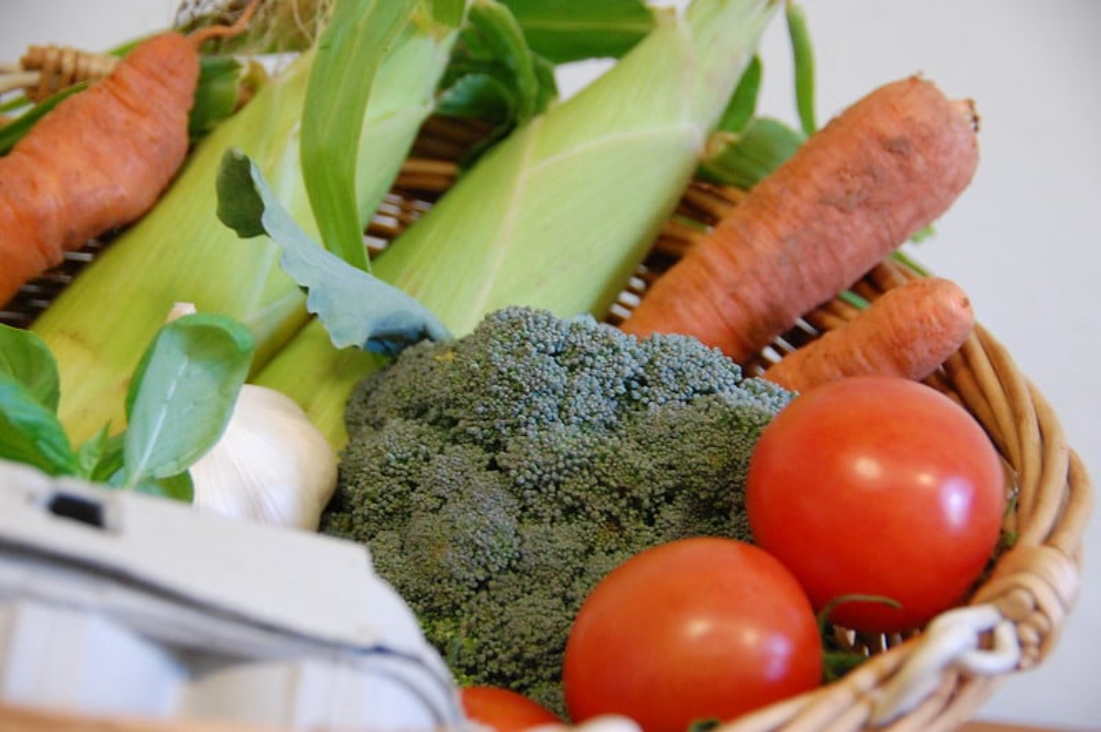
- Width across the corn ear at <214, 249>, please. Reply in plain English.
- The span of the corn ear at <214, 249> from edge to edge is 6.5 cm.
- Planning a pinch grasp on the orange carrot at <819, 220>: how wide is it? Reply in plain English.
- A gripper closing on the orange carrot at <819, 220> needs an opening of about 4.6 cm.
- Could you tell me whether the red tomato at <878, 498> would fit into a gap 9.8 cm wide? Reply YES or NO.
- YES
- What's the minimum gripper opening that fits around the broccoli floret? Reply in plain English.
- Measured across, the broccoli floret comes to 12.3 cm.
